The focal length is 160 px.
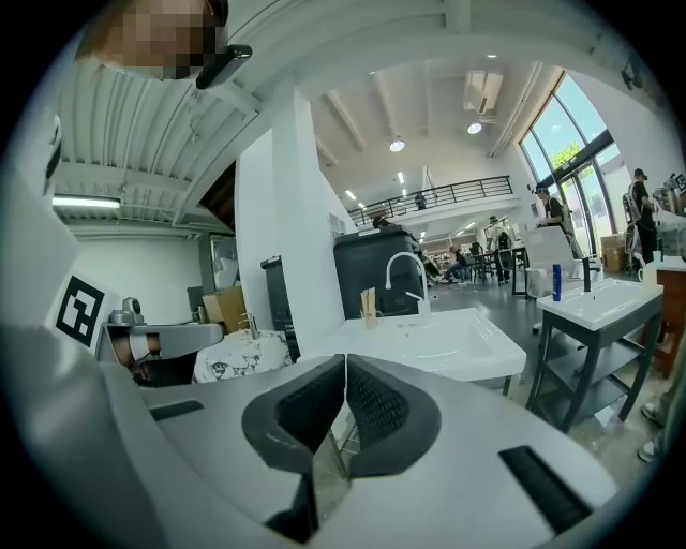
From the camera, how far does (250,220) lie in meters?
1.438

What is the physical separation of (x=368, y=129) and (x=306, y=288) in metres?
6.193

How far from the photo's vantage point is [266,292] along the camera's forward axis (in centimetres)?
148.7

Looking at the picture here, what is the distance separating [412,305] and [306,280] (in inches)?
26.05

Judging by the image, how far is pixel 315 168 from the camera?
957mm

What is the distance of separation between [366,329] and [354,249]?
499 mm

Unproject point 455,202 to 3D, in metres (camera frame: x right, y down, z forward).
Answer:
(3.783, -2.554, 4.744)

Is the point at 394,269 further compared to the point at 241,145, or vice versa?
the point at 241,145

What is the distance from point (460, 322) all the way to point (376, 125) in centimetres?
632.6

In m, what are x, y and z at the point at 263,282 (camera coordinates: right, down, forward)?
(-0.818, 0.073, 1.478)

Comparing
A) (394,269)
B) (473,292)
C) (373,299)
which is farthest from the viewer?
(473,292)

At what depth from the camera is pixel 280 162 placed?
832mm

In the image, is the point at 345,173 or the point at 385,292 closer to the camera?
the point at 385,292

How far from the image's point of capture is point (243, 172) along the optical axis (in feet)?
4.562

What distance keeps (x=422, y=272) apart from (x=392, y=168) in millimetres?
6074

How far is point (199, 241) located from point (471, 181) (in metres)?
7.529

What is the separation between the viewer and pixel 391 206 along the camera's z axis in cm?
577.8

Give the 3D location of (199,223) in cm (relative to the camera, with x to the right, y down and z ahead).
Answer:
(-285.8, -100.6, 242.6)

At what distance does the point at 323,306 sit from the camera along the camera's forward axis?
0.838 meters

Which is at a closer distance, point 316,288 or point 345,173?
point 316,288

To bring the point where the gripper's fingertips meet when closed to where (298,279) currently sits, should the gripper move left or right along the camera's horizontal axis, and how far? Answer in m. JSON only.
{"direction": "left", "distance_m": 0.250}

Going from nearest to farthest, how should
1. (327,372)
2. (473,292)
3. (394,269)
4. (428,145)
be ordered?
(327,372), (394,269), (473,292), (428,145)

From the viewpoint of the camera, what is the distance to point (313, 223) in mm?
860

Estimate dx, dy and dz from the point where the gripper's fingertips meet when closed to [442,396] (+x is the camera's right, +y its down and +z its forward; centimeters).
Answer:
(4.8, -0.1, -5.3)

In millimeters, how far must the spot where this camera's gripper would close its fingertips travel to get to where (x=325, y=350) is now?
593

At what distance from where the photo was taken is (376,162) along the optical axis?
17.159 ft

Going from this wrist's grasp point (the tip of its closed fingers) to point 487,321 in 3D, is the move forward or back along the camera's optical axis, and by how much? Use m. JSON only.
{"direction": "forward", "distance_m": 0.420}
